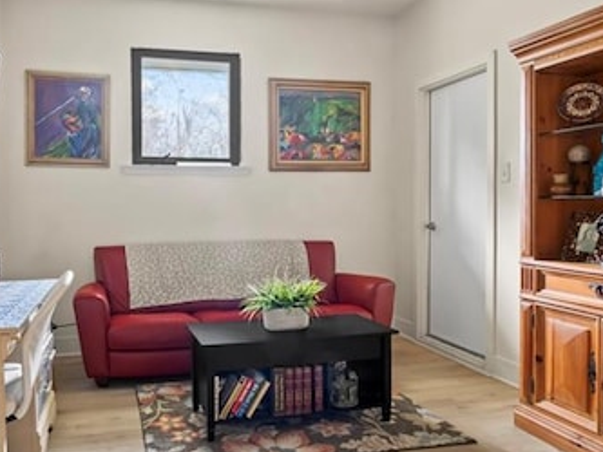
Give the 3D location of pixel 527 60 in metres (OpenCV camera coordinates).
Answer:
(1.11, -0.84, 2.86)

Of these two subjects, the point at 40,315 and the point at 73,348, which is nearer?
the point at 40,315

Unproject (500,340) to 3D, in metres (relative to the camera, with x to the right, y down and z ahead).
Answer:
(1.26, 0.74, 3.73)

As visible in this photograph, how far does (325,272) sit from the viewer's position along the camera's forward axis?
13.9 feet

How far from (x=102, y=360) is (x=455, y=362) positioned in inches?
97.9

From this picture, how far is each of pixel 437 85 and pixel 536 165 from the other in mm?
1698

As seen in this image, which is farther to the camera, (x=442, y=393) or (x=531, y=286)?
(x=442, y=393)

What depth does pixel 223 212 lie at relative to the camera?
4298 millimetres

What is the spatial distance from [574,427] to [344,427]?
102 cm

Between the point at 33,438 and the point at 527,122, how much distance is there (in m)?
2.77

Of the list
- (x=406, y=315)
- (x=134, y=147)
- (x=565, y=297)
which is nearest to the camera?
(x=565, y=297)

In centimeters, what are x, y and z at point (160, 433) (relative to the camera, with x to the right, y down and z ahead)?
(-71, 103, 263)

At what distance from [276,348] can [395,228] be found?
2.49 metres

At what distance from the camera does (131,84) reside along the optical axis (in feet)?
13.1

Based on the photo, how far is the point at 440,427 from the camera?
2.85 metres

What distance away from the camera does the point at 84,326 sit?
3.20 meters

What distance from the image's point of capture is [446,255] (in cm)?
436

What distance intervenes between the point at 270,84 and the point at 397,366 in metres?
2.40

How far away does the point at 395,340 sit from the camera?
186 inches

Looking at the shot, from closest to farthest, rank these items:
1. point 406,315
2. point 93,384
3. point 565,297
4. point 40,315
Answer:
point 40,315
point 565,297
point 93,384
point 406,315

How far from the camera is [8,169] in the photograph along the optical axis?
12.2 feet

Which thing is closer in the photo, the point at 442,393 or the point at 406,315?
the point at 442,393

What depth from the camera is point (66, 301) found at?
3878mm
